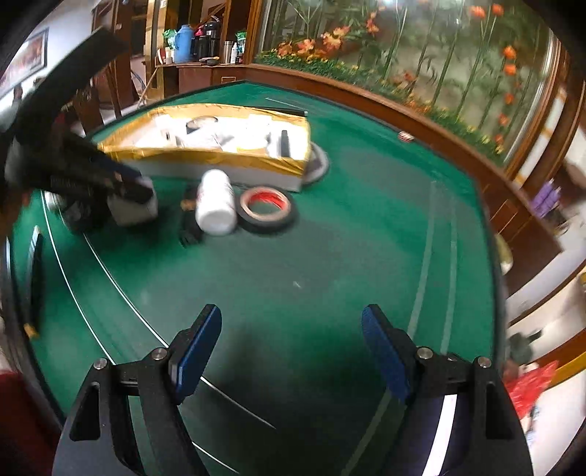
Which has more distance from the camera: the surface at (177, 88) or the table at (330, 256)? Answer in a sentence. The surface at (177, 88) is further away.
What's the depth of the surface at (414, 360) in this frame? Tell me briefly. About 66 mm from the camera.
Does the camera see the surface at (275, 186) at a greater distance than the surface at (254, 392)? Yep.
